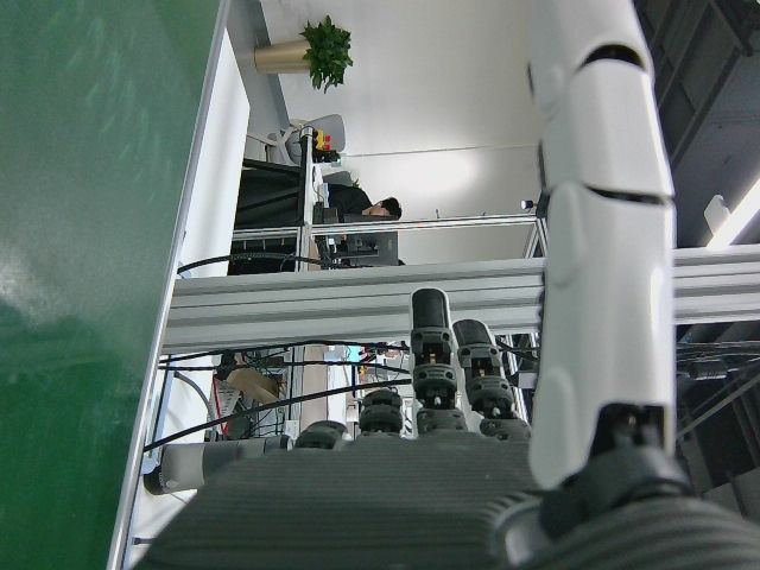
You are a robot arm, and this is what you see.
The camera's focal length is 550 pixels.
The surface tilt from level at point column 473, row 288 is 86 deg.
